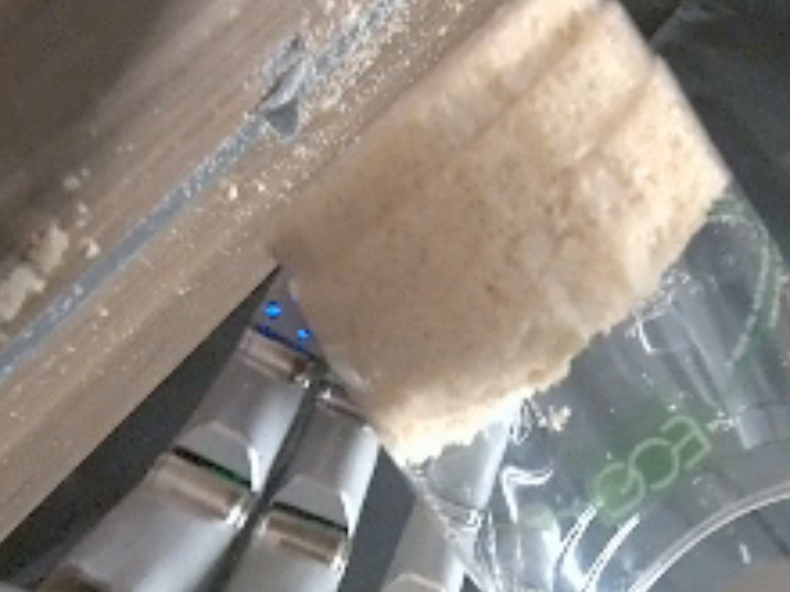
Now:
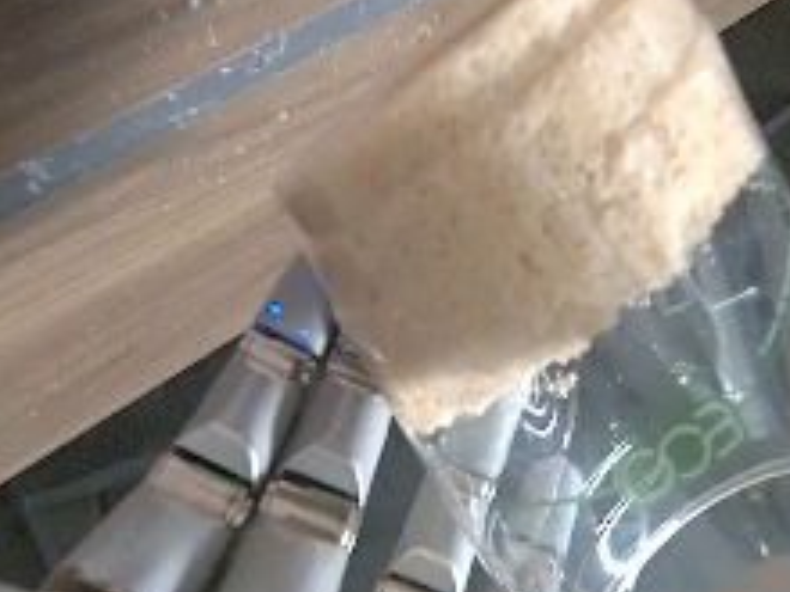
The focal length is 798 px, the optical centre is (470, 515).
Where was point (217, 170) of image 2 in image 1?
[56, 367]
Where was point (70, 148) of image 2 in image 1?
out of view
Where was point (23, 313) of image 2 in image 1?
out of view
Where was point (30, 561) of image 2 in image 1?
out of view
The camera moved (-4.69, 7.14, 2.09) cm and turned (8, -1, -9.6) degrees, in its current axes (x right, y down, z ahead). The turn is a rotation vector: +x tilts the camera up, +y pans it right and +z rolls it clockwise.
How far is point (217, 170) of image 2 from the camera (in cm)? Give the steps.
Match in image 1: (56, 367)
Lens distortion: small, but non-square pixels can throw off triangulation
Estimated depth ~ 25.4 cm
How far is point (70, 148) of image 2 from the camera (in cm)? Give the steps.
Match in image 1: out of view, so can't triangulate
Estimated depth ~ 19.1 cm
